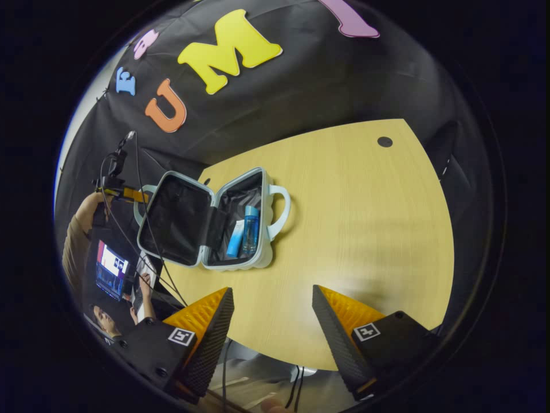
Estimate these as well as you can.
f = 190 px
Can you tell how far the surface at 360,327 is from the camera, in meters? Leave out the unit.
0.071

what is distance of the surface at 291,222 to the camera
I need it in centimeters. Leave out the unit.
47.8

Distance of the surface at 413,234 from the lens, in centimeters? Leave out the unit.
29.2

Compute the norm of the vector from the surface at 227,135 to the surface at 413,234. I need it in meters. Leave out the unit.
0.853

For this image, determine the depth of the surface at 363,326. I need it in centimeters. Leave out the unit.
7.1

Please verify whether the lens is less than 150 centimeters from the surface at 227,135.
Yep

